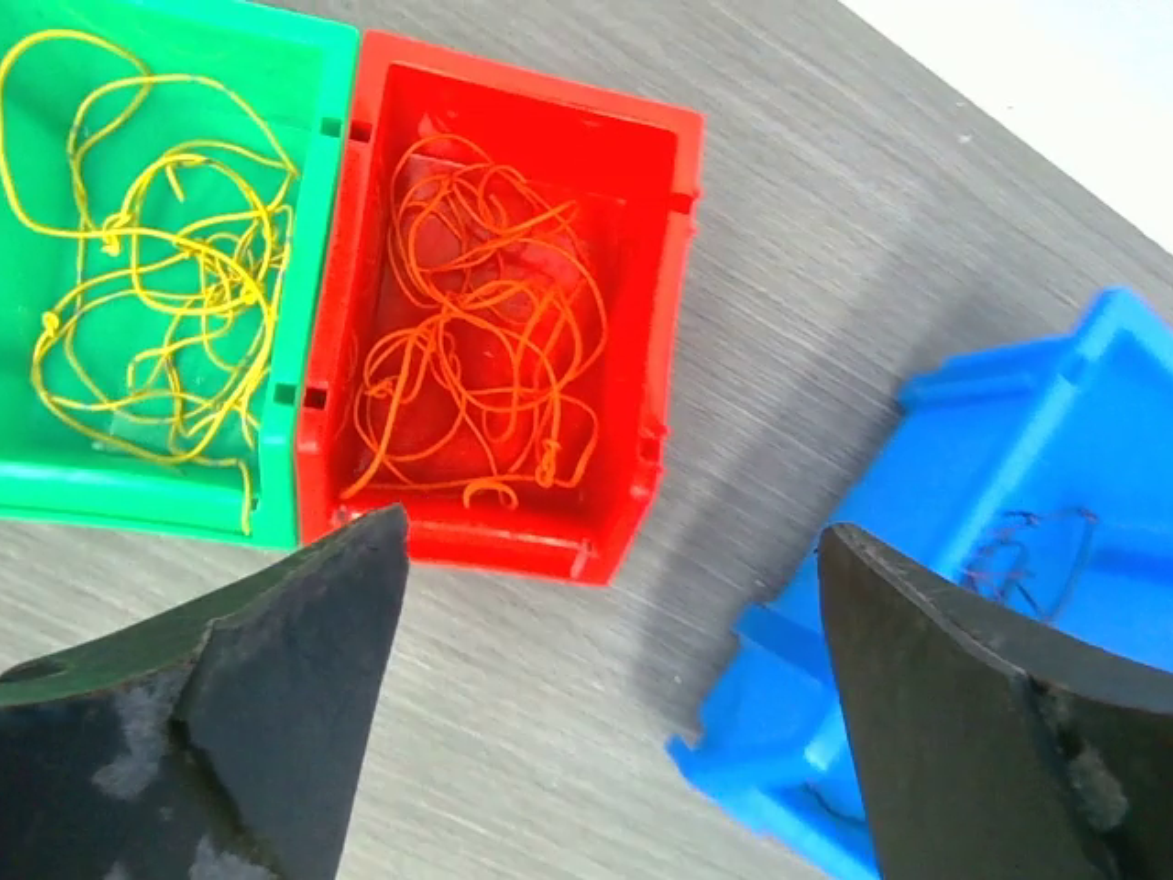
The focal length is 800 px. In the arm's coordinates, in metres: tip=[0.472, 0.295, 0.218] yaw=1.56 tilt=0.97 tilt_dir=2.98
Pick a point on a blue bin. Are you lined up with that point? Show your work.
Blue bin: at (1085, 484)
Going straight down, the gripper lands at: (525, 512)
Offset right in the image: about 0.276 m
Offset up in the image: about 0.014 m
Image right, in the arm's axes = (cos(yaw), sin(yaw)) = (cos(1.56), sin(1.56)) = (0.011, 1.000)
Image up, in the arm's axes = (-sin(yaw), cos(yaw)) = (-1.000, 0.011)
Move = offset right * image right + offset up * image up = 0.276 * (0.011, 1.000) + 0.014 * (-1.000, 0.011) = (-0.011, 0.276) m
New position = tip + move = (0.472, 0.295) + (-0.011, 0.276) = (0.461, 0.571) m
Distance to move = sqrt((-0.011)^2 + 0.276^2) = 0.276 m
Lined up (within 0.02 m)? 0.276 >= 0.02, so no
